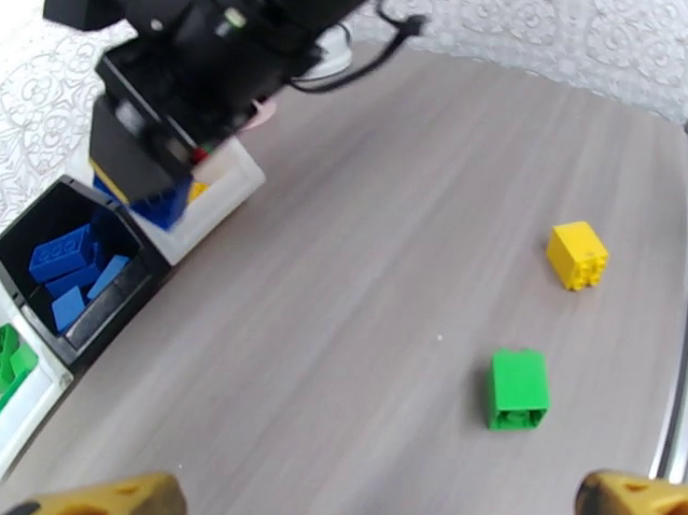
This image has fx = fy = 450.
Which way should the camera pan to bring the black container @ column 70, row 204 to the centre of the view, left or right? Left
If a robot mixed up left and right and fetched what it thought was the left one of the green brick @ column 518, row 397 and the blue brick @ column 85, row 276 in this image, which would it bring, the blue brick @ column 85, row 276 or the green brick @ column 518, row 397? The green brick
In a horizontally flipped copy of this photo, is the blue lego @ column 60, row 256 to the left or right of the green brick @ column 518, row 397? Right
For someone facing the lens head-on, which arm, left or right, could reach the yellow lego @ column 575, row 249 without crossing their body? Left
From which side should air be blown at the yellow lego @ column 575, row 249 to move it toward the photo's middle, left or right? Right
